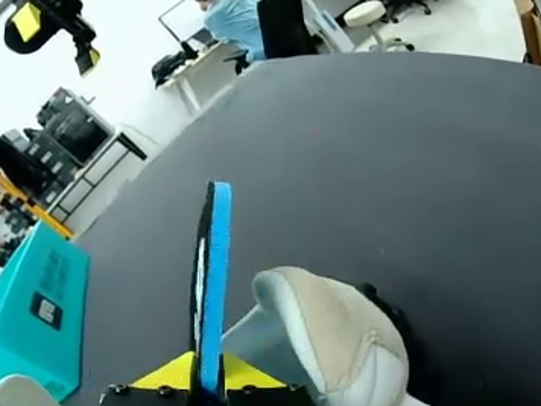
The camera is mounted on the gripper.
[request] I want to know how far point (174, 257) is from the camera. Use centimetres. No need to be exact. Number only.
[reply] 40
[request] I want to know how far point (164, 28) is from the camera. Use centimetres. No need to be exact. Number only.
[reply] 258
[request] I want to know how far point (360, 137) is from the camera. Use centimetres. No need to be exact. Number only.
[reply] 35
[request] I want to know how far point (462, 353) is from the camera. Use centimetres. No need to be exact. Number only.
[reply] 15
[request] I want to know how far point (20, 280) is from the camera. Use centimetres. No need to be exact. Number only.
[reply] 36
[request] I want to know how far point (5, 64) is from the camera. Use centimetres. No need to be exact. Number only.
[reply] 201
